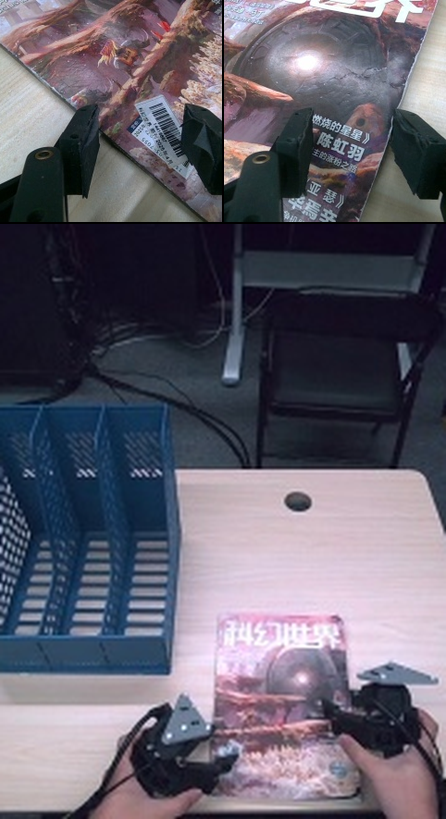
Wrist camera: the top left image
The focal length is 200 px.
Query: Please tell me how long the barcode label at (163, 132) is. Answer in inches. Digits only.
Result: 1.6
